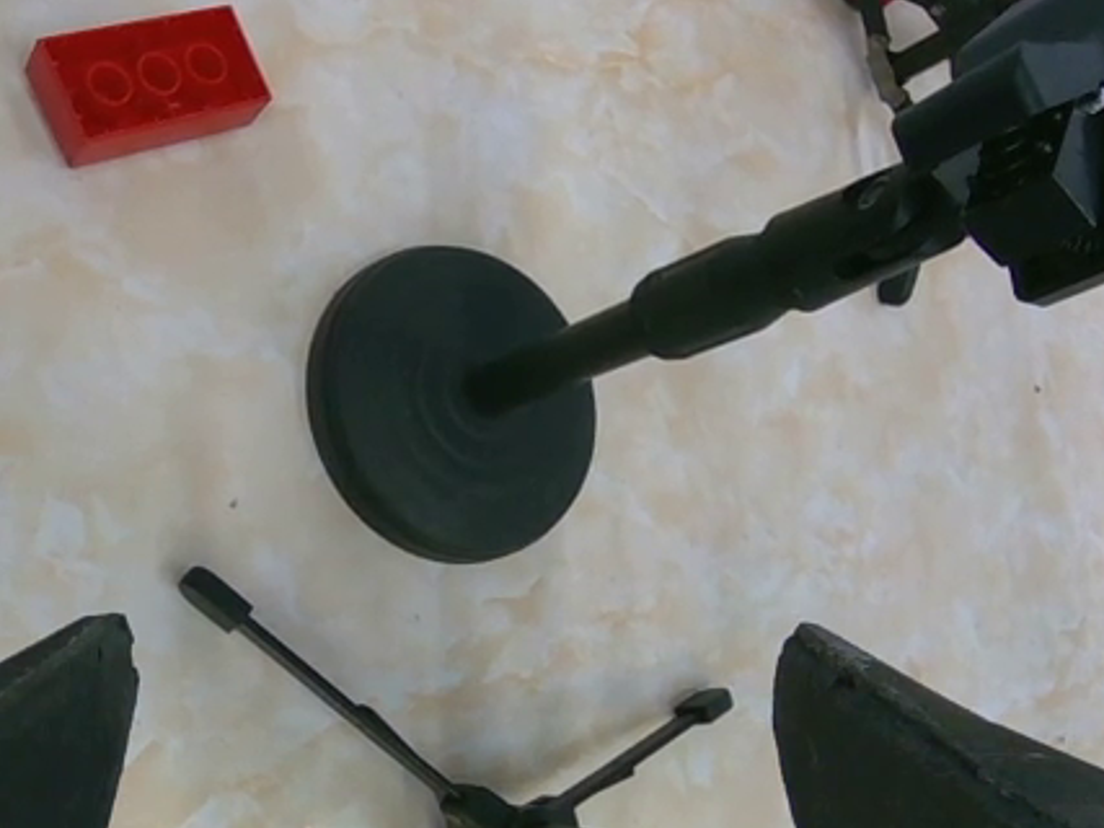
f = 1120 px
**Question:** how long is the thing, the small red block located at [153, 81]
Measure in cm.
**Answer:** 6.6cm

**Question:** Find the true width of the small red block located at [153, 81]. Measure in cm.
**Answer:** 3.6cm

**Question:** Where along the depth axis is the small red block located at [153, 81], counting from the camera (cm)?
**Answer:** 33.3cm

